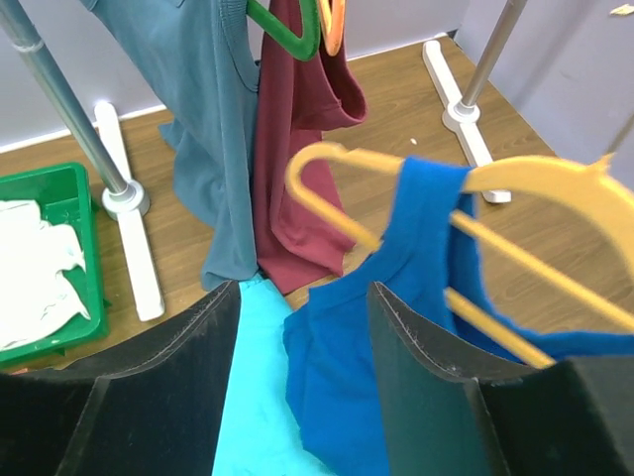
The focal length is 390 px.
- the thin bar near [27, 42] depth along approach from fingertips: 0.262 m
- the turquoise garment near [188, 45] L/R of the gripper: left
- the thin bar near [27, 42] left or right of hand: left
